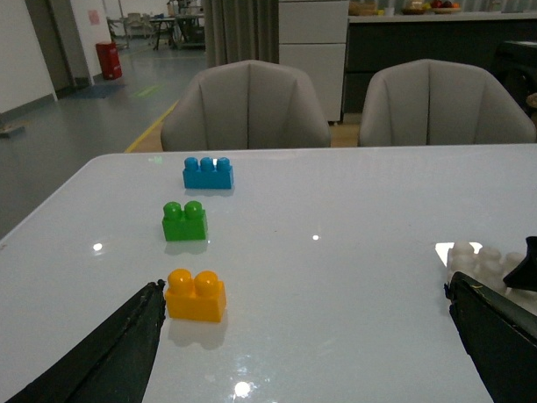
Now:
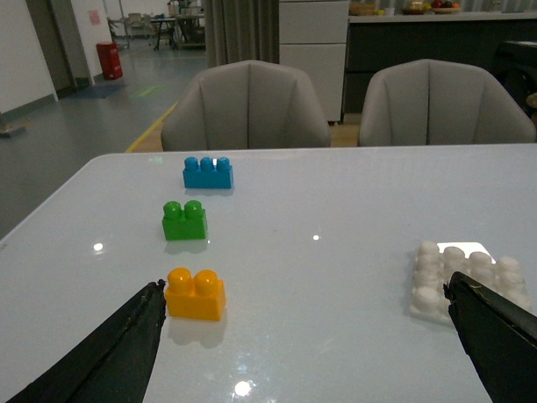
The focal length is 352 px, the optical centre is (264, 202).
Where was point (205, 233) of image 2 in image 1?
[206, 233]
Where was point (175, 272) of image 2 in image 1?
[175, 273]
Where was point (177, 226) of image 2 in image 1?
[177, 226]
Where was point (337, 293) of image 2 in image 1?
[338, 294]
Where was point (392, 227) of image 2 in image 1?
[393, 228]
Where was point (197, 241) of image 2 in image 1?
[198, 242]
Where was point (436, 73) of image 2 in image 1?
[436, 73]
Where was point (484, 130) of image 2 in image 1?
[485, 130]
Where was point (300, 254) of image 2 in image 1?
[301, 254]
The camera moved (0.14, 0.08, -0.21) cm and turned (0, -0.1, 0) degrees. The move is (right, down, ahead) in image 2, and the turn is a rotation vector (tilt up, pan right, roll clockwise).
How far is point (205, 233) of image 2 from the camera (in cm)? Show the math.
In image 1: (206, 233)
Lens distortion: small
Corrected for the turn = (206, 233) rotated by (0, 0.1, 0) degrees = (207, 233)
Shift in x = 207 - 205 = 2 px, too small to triangulate
Depth ≈ 55.6 cm
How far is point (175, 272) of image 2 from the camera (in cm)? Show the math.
In image 1: (175, 273)
Lens distortion: small
Corrected for the turn = (175, 273) rotated by (0, 0.1, 0) degrees = (176, 273)
Shift in x = 176 - 175 = 1 px, too small to triangulate
Depth ≈ 40.0 cm
